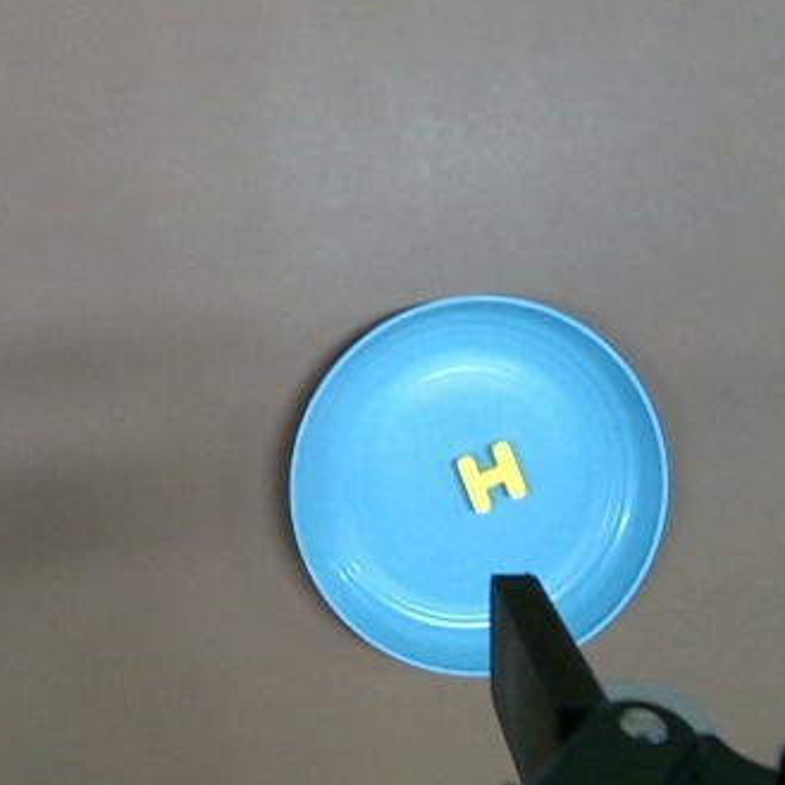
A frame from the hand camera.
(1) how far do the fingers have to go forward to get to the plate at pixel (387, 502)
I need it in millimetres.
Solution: Approximately 317 millimetres
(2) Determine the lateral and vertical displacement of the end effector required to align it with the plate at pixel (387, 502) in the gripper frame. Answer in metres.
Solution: 0.070 metres to the right, 0.109 metres down
